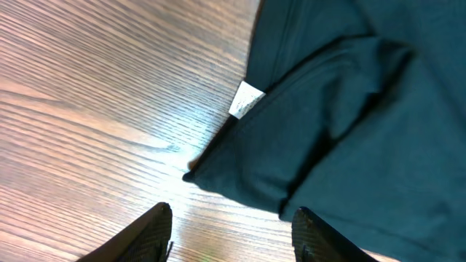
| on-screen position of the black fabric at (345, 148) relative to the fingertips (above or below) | above |
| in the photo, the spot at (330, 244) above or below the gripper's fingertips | below |
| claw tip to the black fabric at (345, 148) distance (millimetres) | 120 |
